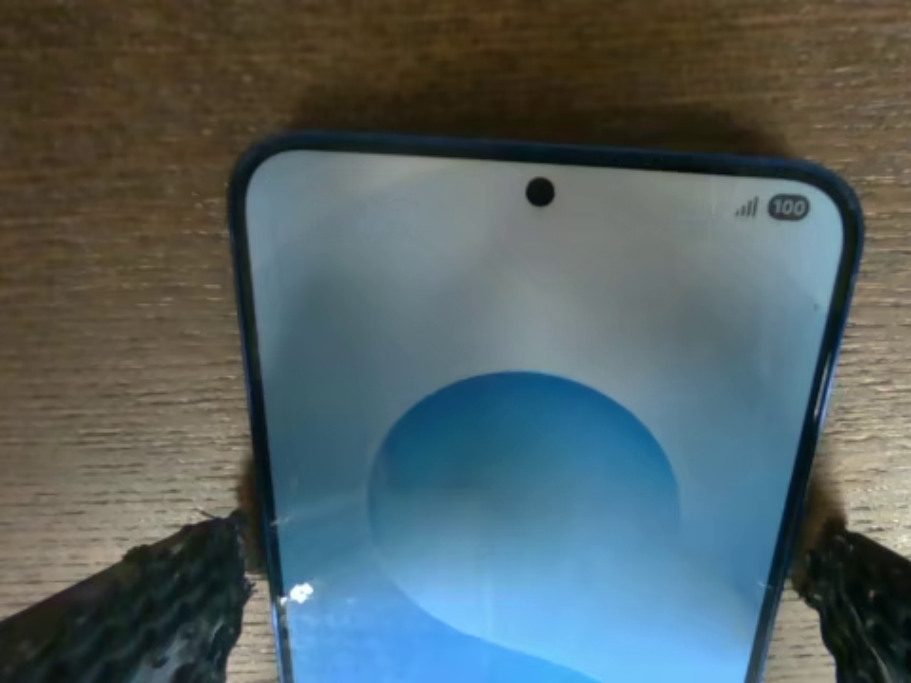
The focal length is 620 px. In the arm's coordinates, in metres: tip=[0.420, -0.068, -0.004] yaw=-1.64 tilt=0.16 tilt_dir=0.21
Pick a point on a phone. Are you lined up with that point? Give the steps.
Phone: pixel (543, 313)
Where the gripper would land: (536, 560)
Error right in the picture ~ 0.001 m
Error up in the picture ~ 0.040 m
Picture right, in the arm's axes = (cos(yaw), sin(yaw)) = (cos(-1.64), sin(-1.64)) = (-0.069, -0.998)
Picture up, in the arm's axes = (-sin(yaw), cos(yaw)) = (0.998, -0.069)
Move = error right * picture right + error up * picture up = 0.001 * (-0.069, -0.998) + 0.040 * (0.998, -0.069) = (0.040, -0.004) m
Target = tip + move = (0.420, -0.068) + (0.040, -0.004) = (0.460, -0.072) m
Length of the move = sqrt(0.040**2 + (-0.004)**2) = 0.040 m
Lined up (within 0.02 m)? 0.040 >= 0.02, so no
